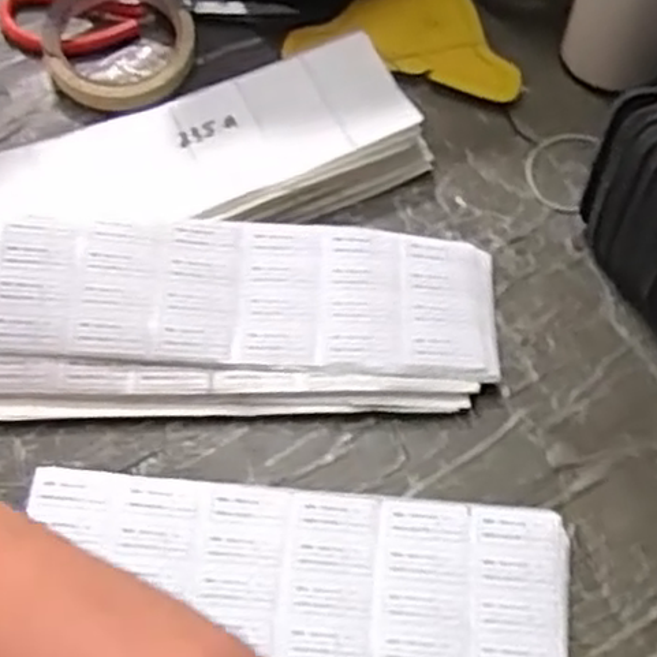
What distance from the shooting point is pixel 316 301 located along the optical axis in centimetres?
49.6

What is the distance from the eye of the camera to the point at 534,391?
19.48 inches

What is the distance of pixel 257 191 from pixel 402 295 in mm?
100

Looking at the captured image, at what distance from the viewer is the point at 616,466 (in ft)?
1.557

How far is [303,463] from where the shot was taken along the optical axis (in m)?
0.471

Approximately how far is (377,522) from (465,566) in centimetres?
4.5

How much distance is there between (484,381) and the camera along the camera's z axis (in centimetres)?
48.6

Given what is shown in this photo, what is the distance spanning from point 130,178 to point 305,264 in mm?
109

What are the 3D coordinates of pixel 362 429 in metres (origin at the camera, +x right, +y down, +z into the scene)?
(0.017, 0.051, 0.482)

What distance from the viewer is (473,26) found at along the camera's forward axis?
1.993ft

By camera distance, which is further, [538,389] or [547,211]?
[547,211]

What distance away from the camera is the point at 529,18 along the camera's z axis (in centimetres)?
64.7

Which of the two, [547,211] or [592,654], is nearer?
[592,654]

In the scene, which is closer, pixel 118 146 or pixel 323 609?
pixel 323 609

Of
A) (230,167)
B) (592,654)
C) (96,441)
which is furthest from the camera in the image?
(230,167)

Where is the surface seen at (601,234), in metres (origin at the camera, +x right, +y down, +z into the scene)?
(0.147, -0.051, 0.520)

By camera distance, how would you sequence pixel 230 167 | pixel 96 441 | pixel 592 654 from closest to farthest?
pixel 592 654 → pixel 96 441 → pixel 230 167

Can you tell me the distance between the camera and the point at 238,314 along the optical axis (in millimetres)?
493

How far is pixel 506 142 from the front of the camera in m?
0.575

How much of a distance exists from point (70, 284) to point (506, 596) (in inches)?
10.42

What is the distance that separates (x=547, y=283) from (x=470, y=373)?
8.1 cm

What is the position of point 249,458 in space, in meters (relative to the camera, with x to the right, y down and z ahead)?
(-0.040, 0.065, 0.473)

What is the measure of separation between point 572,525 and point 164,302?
23.1 cm
